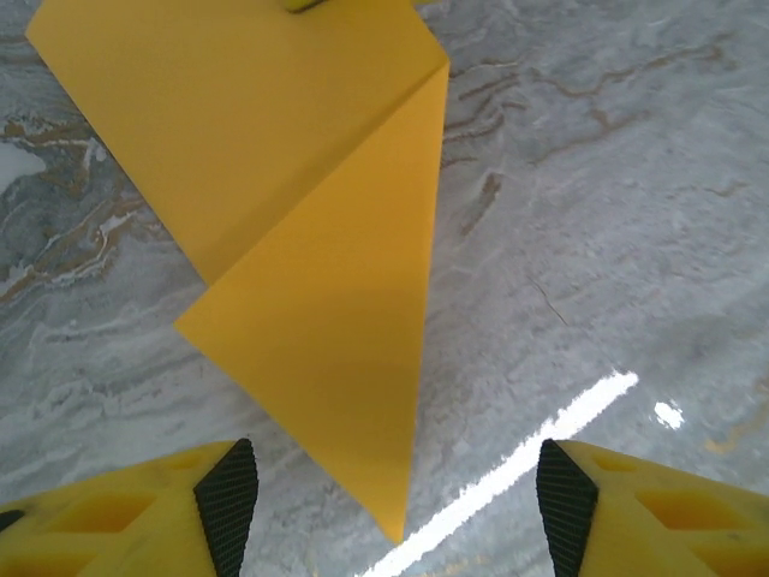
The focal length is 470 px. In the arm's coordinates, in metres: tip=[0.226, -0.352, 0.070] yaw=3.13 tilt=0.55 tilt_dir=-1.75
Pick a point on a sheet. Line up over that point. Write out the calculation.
Sheet: at (311, 241)
Going straight down, the gripper lands at: (379, 418)
Error right in the picture: about -0.018 m
Error up in the picture: about 0.049 m
Picture right, in the arm's axes = (cos(yaw), sin(yaw)) = (cos(3.13), sin(3.13)) = (-1.000, 0.012)
Picture up, in the arm's axes = (-sin(yaw), cos(yaw)) = (-0.012, -1.000)
Move = error right * picture right + error up * picture up = -0.018 * (-1.000, 0.012) + 0.049 * (-0.012, -1.000) = (0.017, -0.049) m
Goal = tip + move = (0.226, -0.352) + (0.017, -0.049) = (0.243, -0.401) m
Distance to move = sqrt(0.017^2 + (-0.049)^2) = 0.052 m
Lined up already (within 0.02 m)? 0.052 >= 0.02, so no
